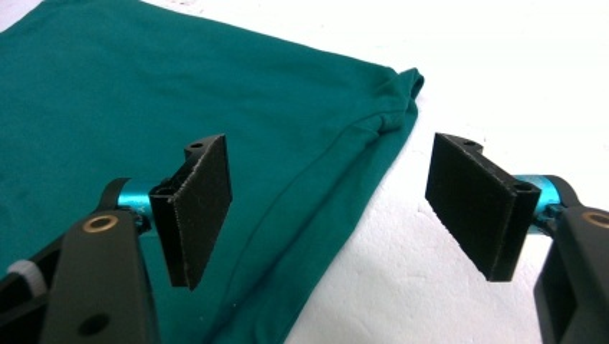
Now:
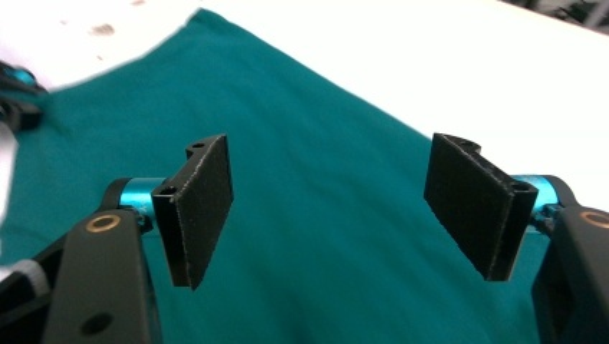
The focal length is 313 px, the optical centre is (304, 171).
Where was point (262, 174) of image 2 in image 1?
[118, 95]
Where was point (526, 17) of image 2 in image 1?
out of view
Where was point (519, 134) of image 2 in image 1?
[348, 23]
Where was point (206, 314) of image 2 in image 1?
[63, 199]
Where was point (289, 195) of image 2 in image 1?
[142, 105]
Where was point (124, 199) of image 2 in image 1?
on the gripper
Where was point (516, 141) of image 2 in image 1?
[345, 29]
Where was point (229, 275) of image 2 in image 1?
[85, 169]
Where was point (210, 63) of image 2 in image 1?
[76, 27]
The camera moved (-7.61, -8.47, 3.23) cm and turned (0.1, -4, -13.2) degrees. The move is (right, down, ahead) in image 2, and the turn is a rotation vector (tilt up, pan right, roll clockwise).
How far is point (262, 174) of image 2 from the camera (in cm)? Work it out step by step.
Match in image 1: (118, 95)
Lens distortion: small
With the camera's turn undone = (118, 95) rotated by (-0.1, 4, 13.2) degrees = (167, 62)
Shift in y = 62 − 174 = -112 px
Pixels from centre = 62 − 171 = -109 px
Depth = (focal length × move down − pixels from centre × move ahead) ÷ shift = (313 × (-8.47) − (-109) × 3.23) ÷ (-112) = (-2651.11 − (-352.07)) ÷ (-112) = -2299.04 ÷ (-112) = 20.5 cm
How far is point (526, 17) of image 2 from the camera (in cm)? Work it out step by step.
Match in image 1: out of view, so can't triangulate
Depth by eye ≈ 33.6 cm
